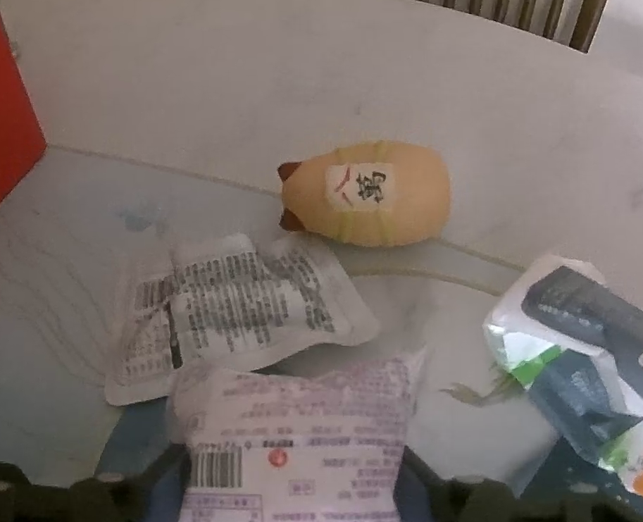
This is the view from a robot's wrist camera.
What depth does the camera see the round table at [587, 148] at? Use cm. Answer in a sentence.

Relative to the camera, the round table at [587, 148] sits at a depth of 31.9 cm.

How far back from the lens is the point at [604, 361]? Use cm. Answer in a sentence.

The camera is separated from the point at [604, 361] by 15.5 cm.

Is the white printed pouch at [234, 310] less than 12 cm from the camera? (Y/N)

N

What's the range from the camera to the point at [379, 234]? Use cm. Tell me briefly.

The depth at the point at [379, 234] is 22.7 cm.

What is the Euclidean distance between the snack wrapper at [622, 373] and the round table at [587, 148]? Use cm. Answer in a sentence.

The estimated distance from the round table at [587, 148] to the snack wrapper at [622, 373] is 22.1 cm.

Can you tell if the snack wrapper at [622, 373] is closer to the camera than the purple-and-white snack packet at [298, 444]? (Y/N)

N

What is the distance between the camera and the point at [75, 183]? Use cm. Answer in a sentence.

As far as I can tell, the point at [75, 183] is 27.9 cm from the camera.

